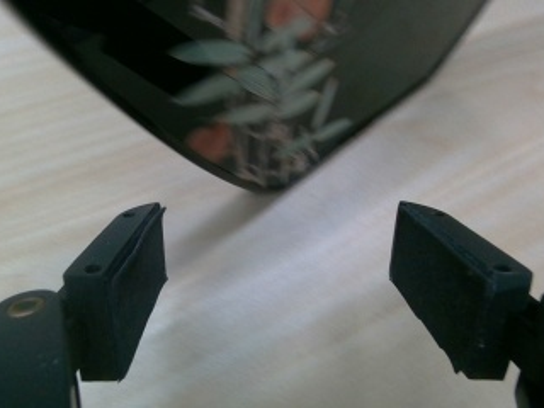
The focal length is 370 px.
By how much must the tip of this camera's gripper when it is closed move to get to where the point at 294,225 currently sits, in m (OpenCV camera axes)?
(0.008, 0.001, 0.028)

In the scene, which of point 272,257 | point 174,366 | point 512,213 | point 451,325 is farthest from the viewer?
point 512,213

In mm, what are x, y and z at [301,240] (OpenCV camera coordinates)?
(11, 14, 139)

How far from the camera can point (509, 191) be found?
0.160m

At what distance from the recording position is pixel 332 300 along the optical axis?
0.427ft

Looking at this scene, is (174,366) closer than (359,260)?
Yes

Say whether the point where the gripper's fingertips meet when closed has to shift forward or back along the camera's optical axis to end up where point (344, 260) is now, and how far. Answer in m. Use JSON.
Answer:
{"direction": "forward", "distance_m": 0.024}

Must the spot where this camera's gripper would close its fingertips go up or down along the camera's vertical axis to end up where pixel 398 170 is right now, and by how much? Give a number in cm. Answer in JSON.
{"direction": "up", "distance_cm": 2.1}

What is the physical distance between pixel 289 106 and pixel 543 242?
11.5 centimetres

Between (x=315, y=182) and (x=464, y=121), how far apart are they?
8.0 centimetres

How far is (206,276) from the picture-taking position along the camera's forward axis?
129 mm

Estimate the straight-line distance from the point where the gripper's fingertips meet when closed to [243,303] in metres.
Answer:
0.031

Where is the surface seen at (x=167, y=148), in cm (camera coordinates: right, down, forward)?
(-4.4, -2.3, 15.1)

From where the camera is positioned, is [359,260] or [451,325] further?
[359,260]

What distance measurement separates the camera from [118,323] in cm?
6.6

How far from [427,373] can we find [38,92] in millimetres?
191

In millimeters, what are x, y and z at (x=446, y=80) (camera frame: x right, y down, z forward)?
(85, -60, 187)

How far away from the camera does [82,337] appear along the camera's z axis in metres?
0.065

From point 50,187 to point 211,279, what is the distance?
0.242 ft

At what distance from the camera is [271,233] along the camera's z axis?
139 mm

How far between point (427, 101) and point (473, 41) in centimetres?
5.5

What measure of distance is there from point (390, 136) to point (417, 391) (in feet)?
0.331

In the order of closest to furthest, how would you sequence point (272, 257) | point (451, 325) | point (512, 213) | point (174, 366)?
point (451, 325)
point (174, 366)
point (272, 257)
point (512, 213)

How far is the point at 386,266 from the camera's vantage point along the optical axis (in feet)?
0.455

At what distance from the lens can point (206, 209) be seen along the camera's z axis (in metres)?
0.141

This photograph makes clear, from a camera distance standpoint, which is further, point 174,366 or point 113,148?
point 113,148

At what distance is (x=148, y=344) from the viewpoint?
11.7 cm
